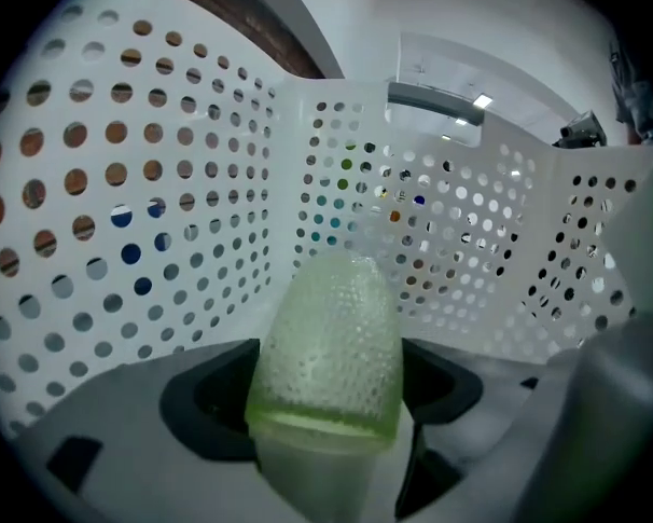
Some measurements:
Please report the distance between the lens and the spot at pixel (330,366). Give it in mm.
68
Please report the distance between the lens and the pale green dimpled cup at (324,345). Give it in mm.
75
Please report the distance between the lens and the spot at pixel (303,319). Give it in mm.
86
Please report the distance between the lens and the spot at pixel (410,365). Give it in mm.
79
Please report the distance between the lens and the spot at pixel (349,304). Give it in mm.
92
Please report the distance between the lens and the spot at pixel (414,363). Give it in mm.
75
